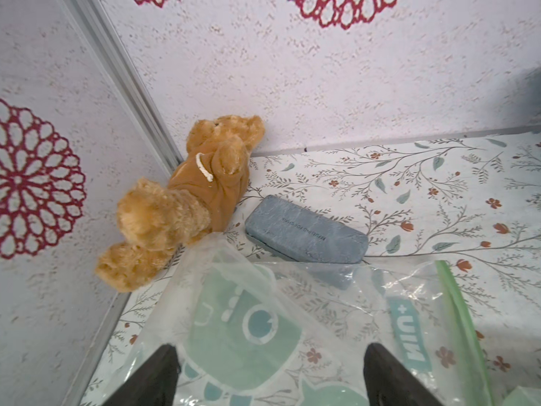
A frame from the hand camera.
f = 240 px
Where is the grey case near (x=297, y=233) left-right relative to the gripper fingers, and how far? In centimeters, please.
right by 2.7

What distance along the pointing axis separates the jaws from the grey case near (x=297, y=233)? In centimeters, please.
21.6

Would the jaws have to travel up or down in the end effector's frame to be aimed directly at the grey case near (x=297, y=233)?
down

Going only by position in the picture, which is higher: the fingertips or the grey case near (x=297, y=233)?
the grey case near (x=297, y=233)

